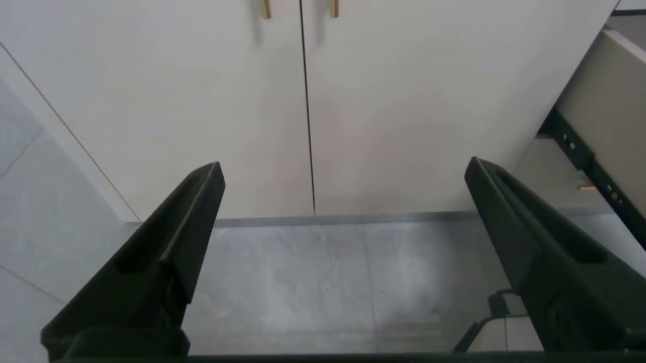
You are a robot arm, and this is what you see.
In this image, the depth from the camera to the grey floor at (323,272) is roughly 31.5 in.
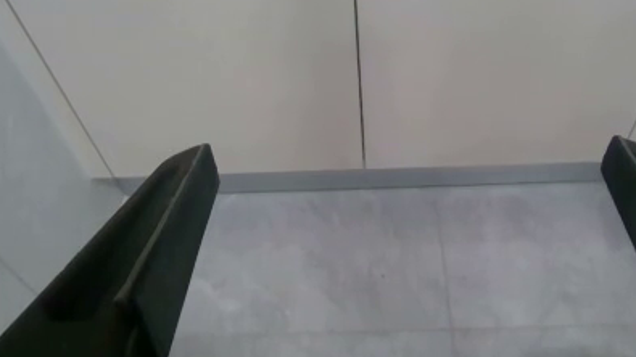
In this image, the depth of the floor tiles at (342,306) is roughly 32.2 in.
